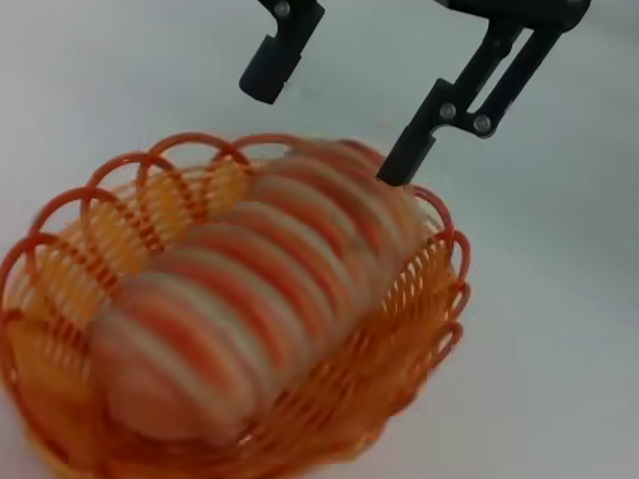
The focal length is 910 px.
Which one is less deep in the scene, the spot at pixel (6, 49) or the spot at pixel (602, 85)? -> The spot at pixel (6, 49).
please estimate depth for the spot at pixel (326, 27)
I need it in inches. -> 21.3 inches.
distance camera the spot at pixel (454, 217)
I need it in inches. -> 16.3 inches.
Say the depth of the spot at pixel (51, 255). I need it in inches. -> 10.6 inches.
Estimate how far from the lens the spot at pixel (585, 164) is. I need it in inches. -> 19.1 inches.
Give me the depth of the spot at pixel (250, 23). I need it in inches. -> 20.5 inches.
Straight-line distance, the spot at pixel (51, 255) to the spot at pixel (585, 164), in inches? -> 12.3 inches.
